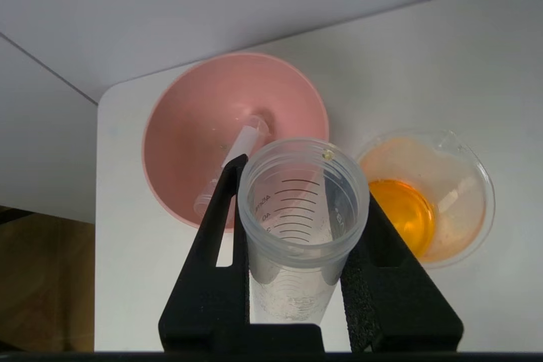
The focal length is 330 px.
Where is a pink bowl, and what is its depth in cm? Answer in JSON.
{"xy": [242, 84], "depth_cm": 29.3}
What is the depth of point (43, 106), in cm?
38.8
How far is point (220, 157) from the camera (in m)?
0.324
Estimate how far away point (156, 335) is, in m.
0.302
